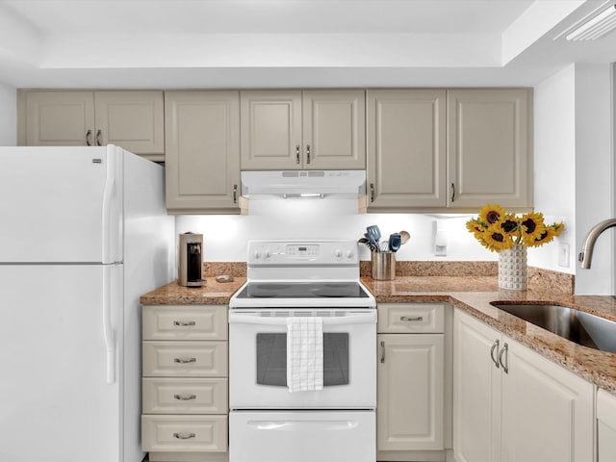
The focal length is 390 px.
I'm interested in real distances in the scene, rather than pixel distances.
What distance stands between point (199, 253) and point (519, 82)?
2.20 m

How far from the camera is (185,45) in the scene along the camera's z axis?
2.12m

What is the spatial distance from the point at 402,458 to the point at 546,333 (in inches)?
48.2

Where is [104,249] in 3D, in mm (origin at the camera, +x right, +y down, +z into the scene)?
(-949, 87, 1806)

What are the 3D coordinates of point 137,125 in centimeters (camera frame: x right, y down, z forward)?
(-106, -66, 241)

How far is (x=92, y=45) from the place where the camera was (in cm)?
213

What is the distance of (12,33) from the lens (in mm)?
1955

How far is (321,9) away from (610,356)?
1824mm

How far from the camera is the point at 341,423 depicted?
2.01 meters

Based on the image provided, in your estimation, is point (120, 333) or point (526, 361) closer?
point (526, 361)

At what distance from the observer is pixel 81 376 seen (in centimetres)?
186

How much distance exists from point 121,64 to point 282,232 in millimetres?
1399

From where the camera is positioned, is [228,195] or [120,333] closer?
[120,333]

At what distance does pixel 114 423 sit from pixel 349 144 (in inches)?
77.6

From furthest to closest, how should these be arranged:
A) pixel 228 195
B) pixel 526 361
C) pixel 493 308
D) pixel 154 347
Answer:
pixel 228 195 > pixel 154 347 > pixel 493 308 > pixel 526 361

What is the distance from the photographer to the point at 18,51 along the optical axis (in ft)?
6.57

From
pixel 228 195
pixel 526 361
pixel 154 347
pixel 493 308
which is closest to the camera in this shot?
pixel 526 361

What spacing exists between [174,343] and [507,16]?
241 centimetres

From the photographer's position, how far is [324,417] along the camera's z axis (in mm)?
2002

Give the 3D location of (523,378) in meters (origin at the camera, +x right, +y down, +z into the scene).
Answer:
(0.76, 0.52, 1.37)

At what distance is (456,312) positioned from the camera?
201cm

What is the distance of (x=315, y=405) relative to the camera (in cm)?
201
